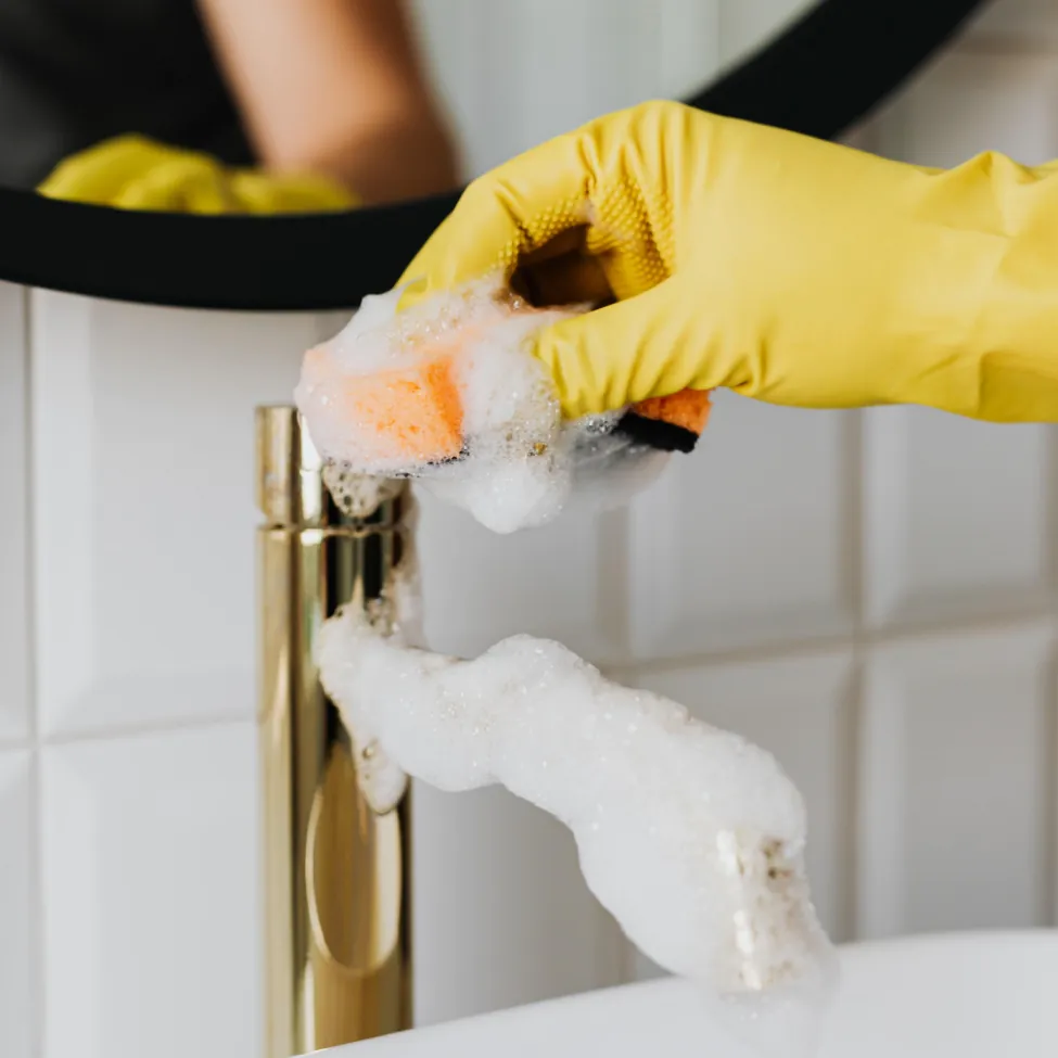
How much does the sponge measure along its longest side?
Options: 141 millimetres | 95 millimetres
95 millimetres
